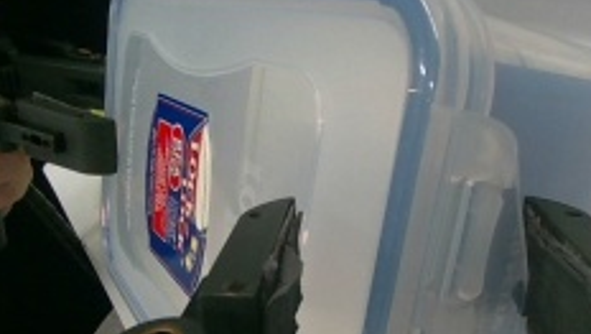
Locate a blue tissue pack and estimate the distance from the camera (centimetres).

Not in view.

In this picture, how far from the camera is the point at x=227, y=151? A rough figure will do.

18 cm.

